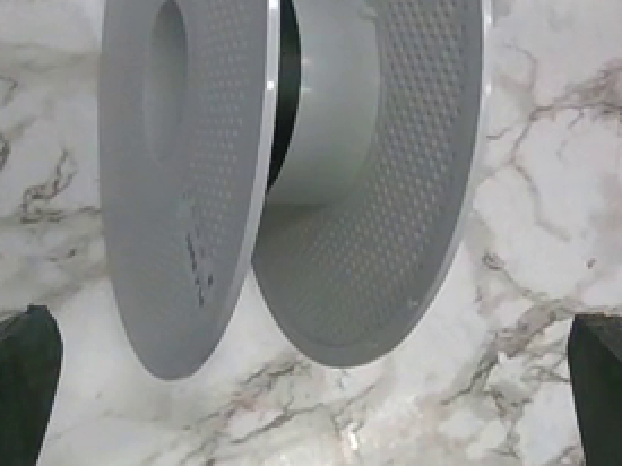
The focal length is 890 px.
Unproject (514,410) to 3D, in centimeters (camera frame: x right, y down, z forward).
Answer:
(10.8, 9.4, 46.6)

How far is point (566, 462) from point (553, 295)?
0.091 m

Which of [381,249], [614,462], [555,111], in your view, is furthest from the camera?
[555,111]

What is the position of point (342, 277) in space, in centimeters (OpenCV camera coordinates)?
(1.2, 1.6, 31.4)

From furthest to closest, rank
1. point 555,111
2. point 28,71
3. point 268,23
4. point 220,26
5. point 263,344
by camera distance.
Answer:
1. point 555,111
2. point 263,344
3. point 28,71
4. point 220,26
5. point 268,23

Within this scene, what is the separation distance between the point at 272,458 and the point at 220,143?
210mm

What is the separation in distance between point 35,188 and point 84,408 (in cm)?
9.5

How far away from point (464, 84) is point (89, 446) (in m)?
0.229

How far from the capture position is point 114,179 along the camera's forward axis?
0.337 meters

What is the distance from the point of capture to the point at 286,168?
0.293 meters

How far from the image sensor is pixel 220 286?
242 millimetres

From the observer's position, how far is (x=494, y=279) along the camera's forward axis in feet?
1.547

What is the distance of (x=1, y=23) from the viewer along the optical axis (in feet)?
1.256

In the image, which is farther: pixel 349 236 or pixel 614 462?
pixel 349 236

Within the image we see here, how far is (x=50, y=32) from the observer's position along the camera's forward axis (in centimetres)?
39.1

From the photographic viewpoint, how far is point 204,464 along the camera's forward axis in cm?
39.5

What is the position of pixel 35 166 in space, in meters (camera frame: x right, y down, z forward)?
(-0.117, -0.028, 0.381)

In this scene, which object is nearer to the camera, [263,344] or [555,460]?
[263,344]

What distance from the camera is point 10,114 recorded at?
379 millimetres

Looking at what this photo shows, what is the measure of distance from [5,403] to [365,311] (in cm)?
17.9

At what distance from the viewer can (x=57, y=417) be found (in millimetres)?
372

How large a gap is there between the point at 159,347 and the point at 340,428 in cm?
15.3
